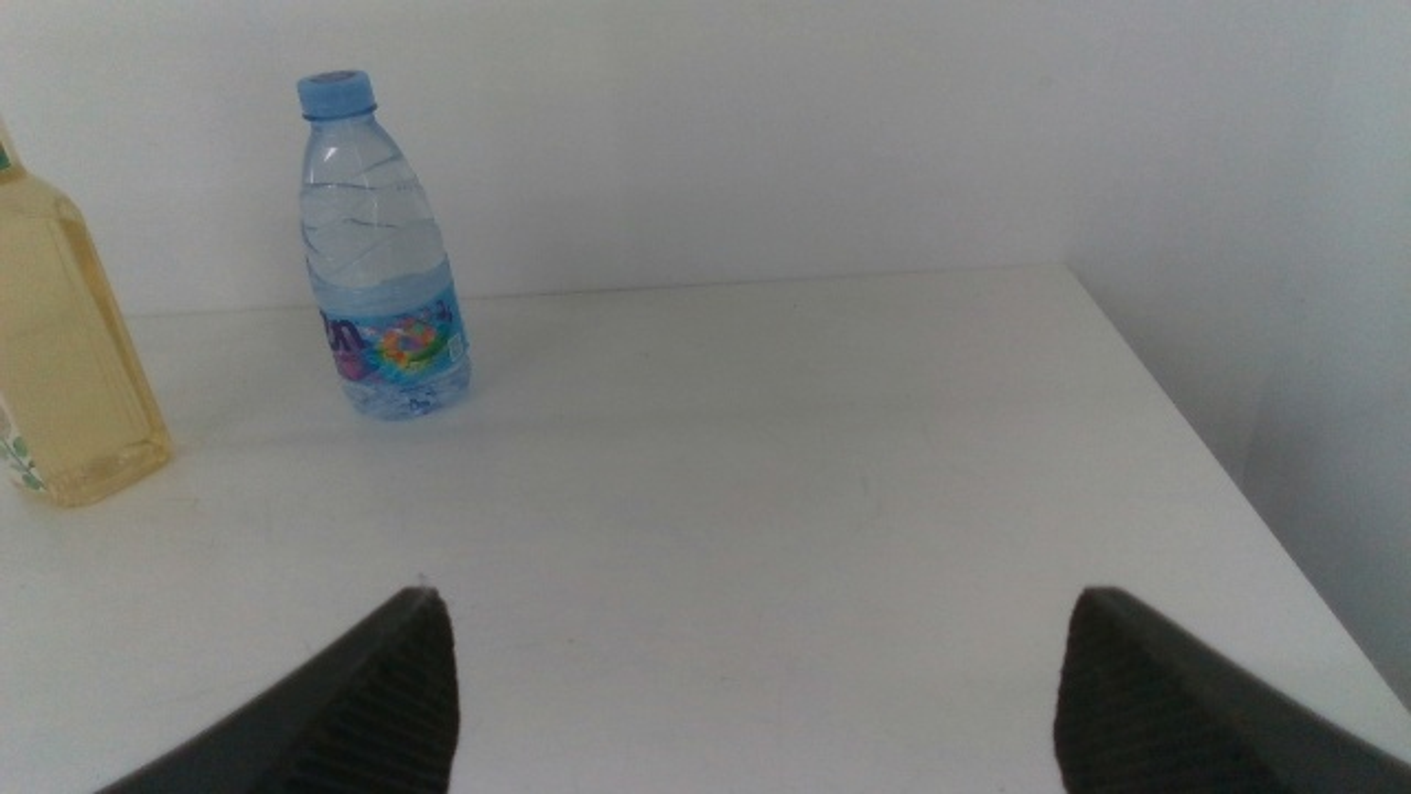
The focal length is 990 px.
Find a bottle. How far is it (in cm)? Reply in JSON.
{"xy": [375, 252], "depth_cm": 47.6}
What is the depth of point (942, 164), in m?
0.612
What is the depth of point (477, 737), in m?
0.330
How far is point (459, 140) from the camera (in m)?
0.599
